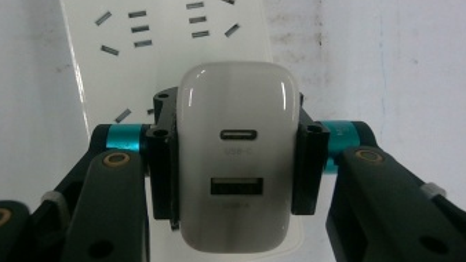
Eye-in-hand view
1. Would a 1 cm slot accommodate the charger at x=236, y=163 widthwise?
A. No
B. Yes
A. No
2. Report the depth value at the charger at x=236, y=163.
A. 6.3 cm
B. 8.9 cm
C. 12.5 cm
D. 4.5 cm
B. 8.9 cm
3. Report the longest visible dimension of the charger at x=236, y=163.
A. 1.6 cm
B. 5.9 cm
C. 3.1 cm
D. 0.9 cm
B. 5.9 cm
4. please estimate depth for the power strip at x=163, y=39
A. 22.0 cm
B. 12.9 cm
B. 12.9 cm
